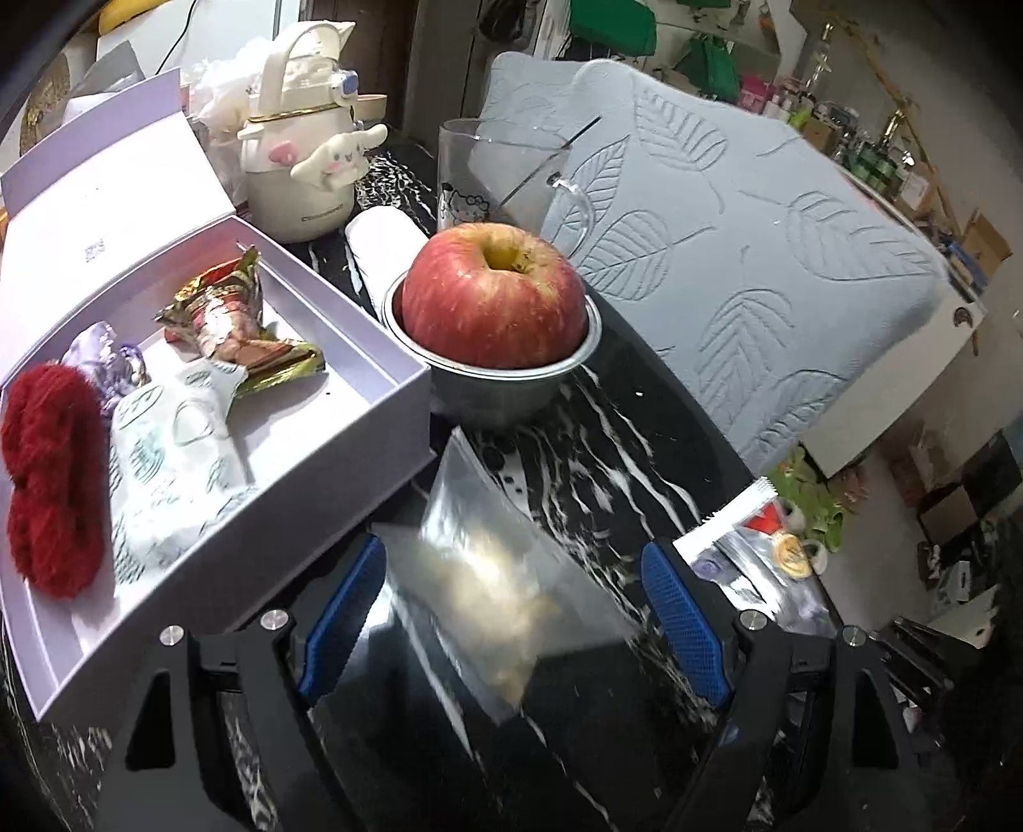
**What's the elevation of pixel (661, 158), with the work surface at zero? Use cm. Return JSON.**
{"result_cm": 9.8}

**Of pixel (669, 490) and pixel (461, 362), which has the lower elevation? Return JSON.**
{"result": "pixel (669, 490)"}

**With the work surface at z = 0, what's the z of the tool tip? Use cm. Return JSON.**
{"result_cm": 3.2}

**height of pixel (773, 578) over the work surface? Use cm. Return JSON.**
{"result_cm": 3.6}

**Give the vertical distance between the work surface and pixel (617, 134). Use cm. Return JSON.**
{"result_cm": 10.4}

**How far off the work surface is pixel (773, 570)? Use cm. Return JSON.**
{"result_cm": 3.5}

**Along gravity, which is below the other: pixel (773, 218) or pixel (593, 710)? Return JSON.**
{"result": "pixel (593, 710)"}

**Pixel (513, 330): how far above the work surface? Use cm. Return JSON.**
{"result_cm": 6.9}

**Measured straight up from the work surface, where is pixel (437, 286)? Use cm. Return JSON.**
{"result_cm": 7.4}

